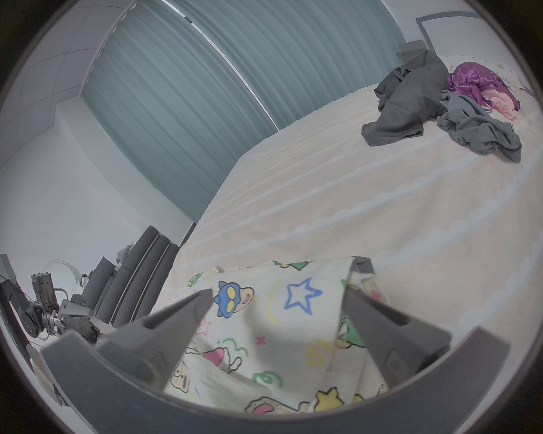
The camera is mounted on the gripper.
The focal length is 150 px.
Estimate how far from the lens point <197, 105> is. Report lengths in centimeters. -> about 108 centimeters
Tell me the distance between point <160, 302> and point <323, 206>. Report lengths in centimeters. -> about 47 centimeters
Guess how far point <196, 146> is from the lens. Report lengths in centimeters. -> about 137 centimeters
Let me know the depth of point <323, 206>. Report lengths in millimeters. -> about 207 millimeters
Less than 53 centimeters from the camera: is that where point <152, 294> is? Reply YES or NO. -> NO
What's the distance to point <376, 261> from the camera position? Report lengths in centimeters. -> about 11 centimeters
